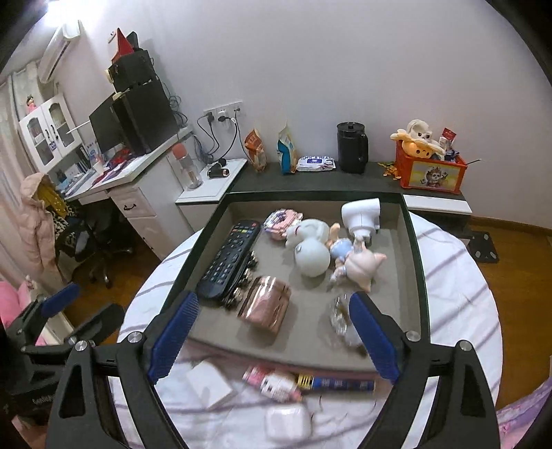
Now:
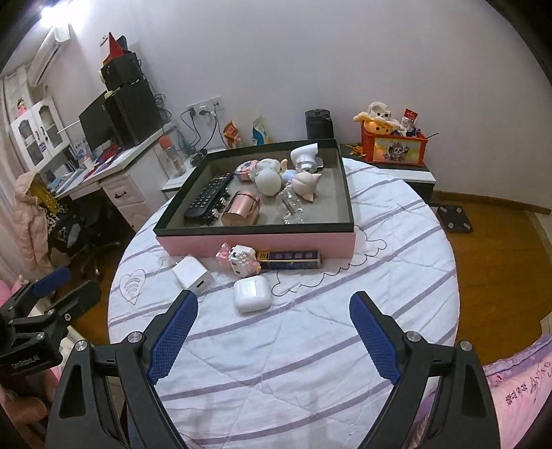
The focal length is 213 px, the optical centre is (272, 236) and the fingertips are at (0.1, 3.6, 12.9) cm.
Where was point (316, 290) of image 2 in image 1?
[365, 421]
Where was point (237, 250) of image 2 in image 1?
[273, 386]
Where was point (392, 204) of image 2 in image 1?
[459, 296]
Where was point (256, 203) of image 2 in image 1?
[285, 299]
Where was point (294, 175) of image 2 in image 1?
[348, 251]
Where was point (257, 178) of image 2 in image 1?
[299, 255]
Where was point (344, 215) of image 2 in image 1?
[412, 321]
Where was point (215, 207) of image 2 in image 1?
[237, 284]
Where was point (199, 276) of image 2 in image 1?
[221, 397]
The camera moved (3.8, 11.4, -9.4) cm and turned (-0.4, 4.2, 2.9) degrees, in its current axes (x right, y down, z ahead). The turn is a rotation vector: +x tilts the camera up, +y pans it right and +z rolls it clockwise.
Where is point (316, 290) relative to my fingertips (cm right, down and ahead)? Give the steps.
Match in image 1: (365, 421)
Lens distortion: too large to triangulate
Estimated depth ≈ 23.6 cm
Right of the camera ≈ 5.1 cm
Down from the camera ≈ 6.1 cm
From the fingertips = (right, down, depth) - fingertips = (5.1, 6.1, 23.6) - (0.1, 3.6, 12.9) = (5.0, 2.5, 10.7) cm
Between the fingers? no
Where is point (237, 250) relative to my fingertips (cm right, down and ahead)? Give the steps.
Match in image 1: (273, 386)
Lens distortion: too large to triangulate
Estimated depth ≈ 25.0 cm
Right of the camera = (x - centre x) * depth / focal length = (237 - 272) * 25.0 / 213 = -4.1 cm
Down from the camera = (y - centre y) * depth / focal length = (250 - 236) * 25.0 / 213 = 1.6 cm
From the fingertips = (right, down, depth) - fingertips = (-4.1, 1.6, 25.0) - (0.1, 3.6, 12.9) = (-4.2, -2.0, 12.1) cm
Between the fingers? no
